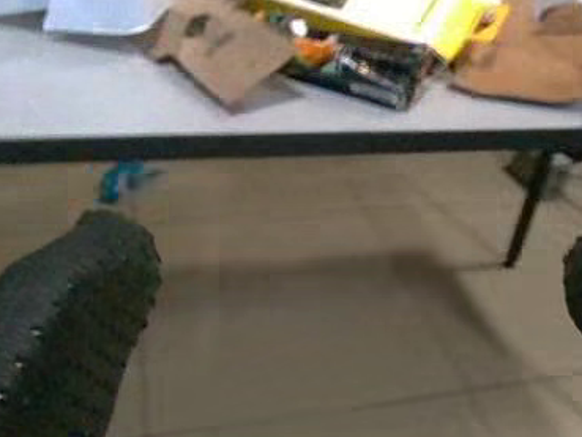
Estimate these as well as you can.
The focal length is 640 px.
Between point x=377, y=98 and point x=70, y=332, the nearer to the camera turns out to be point x=70, y=332.
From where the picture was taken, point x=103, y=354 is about 8.3 centimetres away.
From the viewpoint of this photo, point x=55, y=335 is 7.0 centimetres away.
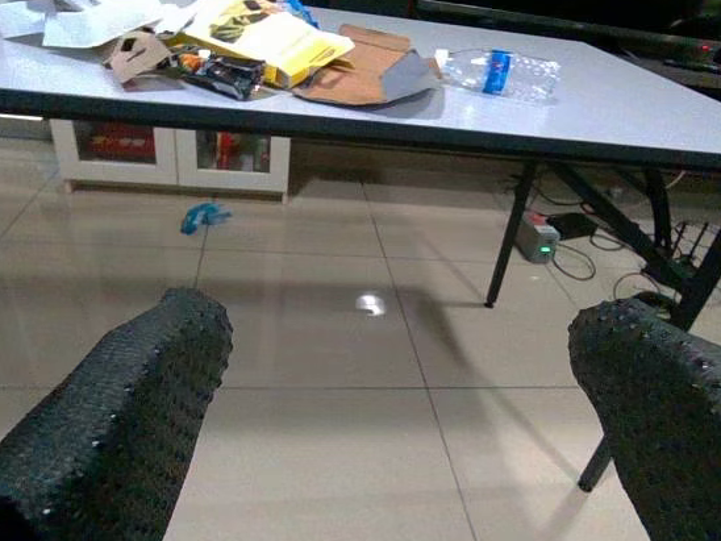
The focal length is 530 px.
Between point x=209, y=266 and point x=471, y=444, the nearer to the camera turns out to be point x=471, y=444.
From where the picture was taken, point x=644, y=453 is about 8.1 centimetres away.
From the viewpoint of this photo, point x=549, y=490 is 100.4 centimetres away.
